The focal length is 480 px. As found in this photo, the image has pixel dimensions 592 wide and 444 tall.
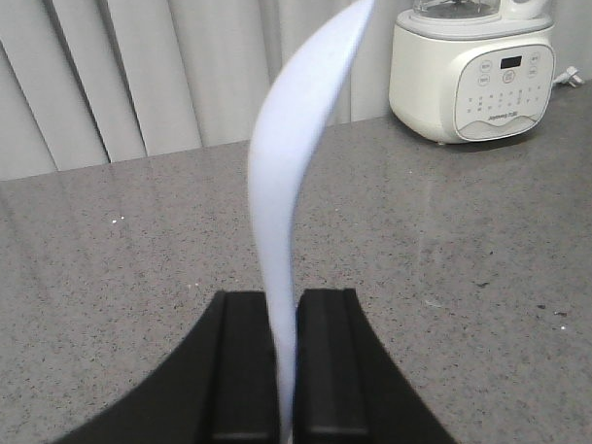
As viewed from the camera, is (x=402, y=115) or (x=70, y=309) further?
(x=402, y=115)

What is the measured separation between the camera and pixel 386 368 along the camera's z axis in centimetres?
9.0

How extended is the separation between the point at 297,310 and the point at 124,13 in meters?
0.685

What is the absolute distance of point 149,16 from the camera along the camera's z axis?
2.233 ft

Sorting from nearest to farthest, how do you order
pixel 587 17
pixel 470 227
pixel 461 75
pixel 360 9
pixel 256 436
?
pixel 256 436 → pixel 360 9 → pixel 470 227 → pixel 461 75 → pixel 587 17

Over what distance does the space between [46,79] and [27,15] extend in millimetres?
90

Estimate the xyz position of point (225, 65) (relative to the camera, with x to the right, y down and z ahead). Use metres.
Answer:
(-0.114, -0.251, 0.759)

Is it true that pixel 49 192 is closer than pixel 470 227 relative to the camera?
No

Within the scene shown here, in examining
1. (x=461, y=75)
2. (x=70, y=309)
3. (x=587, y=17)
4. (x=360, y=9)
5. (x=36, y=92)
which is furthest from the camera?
(x=587, y=17)

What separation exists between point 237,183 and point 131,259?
20.1 centimetres

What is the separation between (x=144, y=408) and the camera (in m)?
0.072

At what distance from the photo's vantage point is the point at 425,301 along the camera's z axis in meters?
0.488

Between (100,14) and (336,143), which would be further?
(336,143)

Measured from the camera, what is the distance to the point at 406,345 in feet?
1.464

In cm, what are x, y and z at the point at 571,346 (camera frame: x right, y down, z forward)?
(24.0, 10.8, 43.3)

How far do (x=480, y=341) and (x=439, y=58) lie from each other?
15.52 inches

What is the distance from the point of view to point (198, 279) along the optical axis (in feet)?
1.773

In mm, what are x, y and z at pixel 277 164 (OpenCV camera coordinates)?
(-4, -12, 96)

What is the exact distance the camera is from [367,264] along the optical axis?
1.768ft

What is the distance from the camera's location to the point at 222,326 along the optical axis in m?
0.101

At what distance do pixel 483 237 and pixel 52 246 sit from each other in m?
0.530

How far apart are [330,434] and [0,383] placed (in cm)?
47.6

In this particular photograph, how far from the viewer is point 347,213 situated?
0.624 meters
